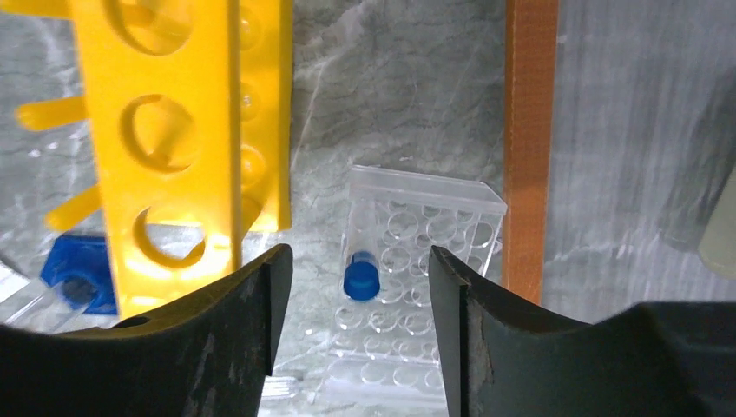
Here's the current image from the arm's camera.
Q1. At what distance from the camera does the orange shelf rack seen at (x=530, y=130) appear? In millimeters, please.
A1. 176 millimeters

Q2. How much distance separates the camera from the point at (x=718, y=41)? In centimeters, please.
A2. 18.4 centimeters

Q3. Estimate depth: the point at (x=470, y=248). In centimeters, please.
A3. 22.4 centimeters

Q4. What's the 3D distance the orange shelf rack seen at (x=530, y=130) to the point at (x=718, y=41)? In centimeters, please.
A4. 10.7 centimeters

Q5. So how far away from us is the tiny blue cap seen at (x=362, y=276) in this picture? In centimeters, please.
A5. 13.1 centimeters

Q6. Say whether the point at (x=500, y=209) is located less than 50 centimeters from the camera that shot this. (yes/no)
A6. Yes

